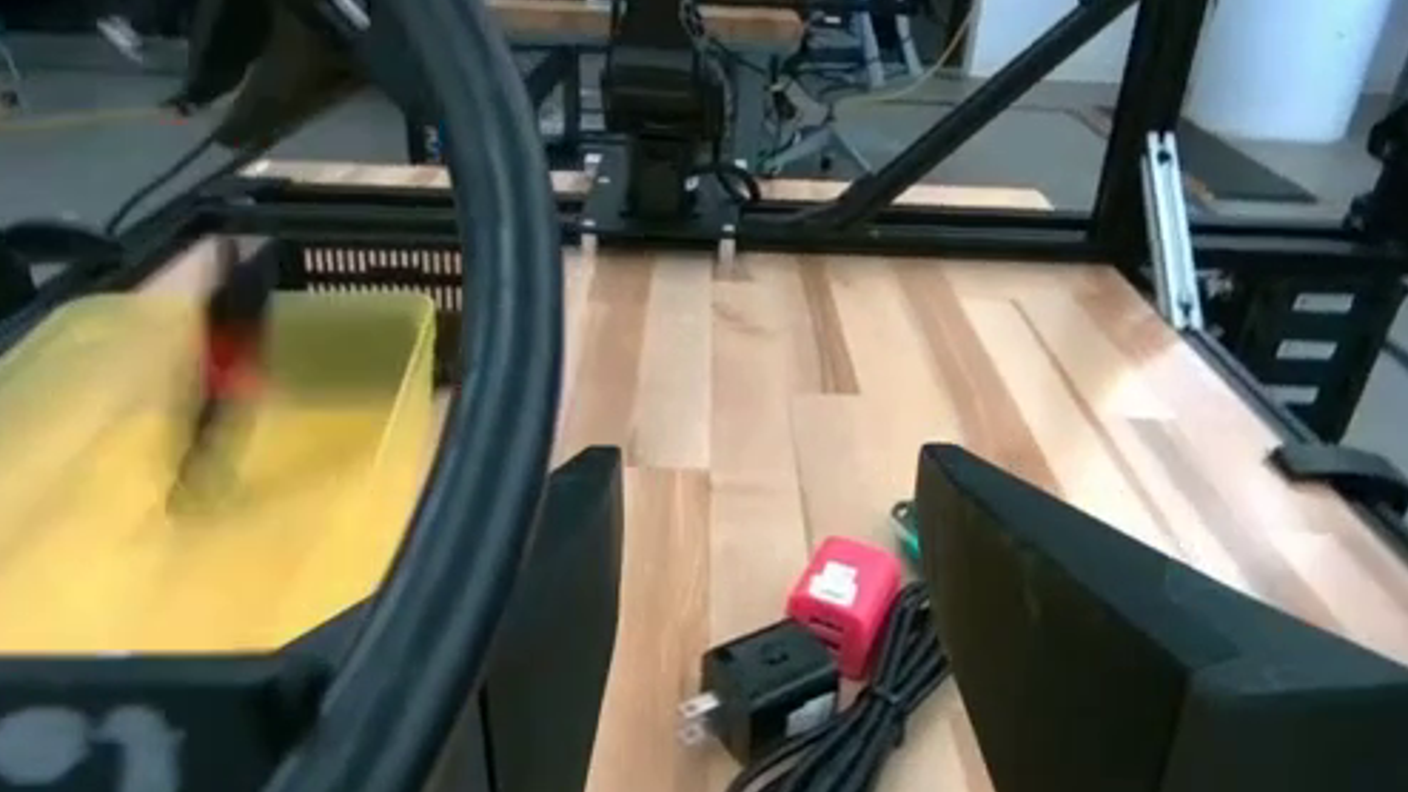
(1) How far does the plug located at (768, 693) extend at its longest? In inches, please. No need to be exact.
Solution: approximately 2in
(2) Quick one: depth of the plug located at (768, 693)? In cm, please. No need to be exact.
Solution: approximately 31cm
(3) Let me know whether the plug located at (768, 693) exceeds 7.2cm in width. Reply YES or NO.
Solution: NO
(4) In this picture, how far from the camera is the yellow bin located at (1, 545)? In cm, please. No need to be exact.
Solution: approximately 39cm
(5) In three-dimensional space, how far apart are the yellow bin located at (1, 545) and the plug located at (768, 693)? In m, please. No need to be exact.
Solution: approximately 0.33m
